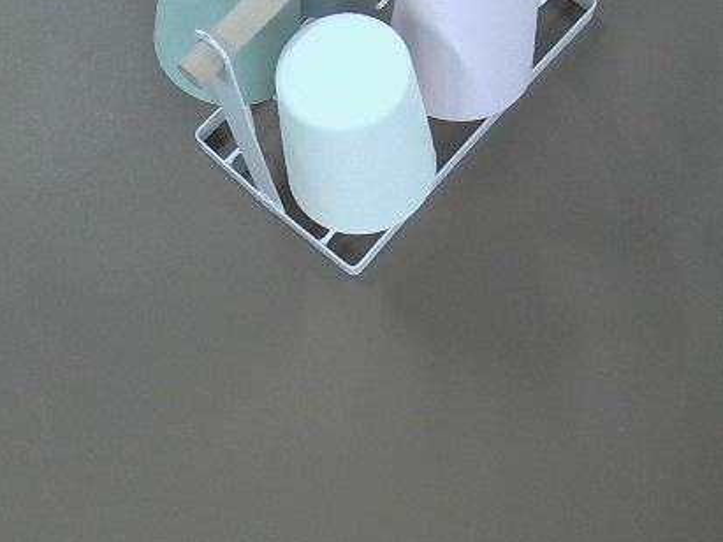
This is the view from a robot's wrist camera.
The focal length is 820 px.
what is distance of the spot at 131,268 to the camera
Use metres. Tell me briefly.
0.492 m, roughly.

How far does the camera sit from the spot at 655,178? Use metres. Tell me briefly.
0.492 m or so.

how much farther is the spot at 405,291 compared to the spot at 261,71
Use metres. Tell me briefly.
0.082 m farther.

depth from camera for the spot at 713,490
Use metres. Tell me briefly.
It's about 0.439 m away.

